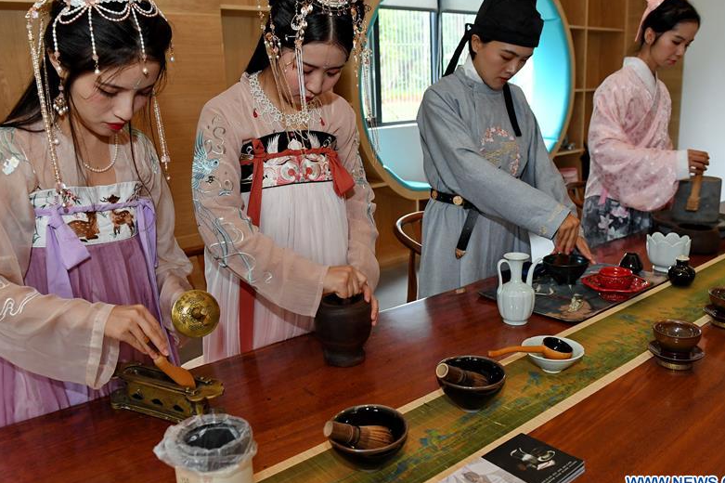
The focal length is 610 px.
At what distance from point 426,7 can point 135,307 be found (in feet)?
15.9

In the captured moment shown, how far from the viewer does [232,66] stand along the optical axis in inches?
143

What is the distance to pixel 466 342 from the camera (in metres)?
1.41

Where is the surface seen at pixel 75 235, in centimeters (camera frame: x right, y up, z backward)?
(-61, 1, -129)

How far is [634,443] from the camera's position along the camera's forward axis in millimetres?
1024

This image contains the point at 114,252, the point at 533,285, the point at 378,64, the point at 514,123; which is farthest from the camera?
the point at 378,64

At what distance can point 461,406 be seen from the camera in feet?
3.69

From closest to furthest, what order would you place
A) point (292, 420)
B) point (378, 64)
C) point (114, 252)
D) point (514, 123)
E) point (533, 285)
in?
point (292, 420) → point (114, 252) → point (533, 285) → point (514, 123) → point (378, 64)

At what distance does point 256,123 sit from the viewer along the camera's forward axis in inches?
61.5

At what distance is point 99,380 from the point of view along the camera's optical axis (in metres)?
1.17

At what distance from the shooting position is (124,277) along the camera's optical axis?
139cm

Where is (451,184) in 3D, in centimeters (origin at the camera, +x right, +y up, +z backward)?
(30, 19, -206)

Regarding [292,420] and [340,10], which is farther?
[340,10]

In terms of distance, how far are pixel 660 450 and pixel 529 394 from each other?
249 millimetres

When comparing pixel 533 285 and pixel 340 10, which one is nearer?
pixel 340 10

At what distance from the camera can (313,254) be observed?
170 cm

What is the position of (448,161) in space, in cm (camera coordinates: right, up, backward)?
(28, 27, -201)

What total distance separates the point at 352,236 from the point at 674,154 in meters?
1.46

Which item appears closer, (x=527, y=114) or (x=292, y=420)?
(x=292, y=420)

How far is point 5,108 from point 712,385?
305 cm

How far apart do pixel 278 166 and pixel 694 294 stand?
120cm

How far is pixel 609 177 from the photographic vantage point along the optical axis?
2.54 metres

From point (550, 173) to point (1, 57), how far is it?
8.28 feet
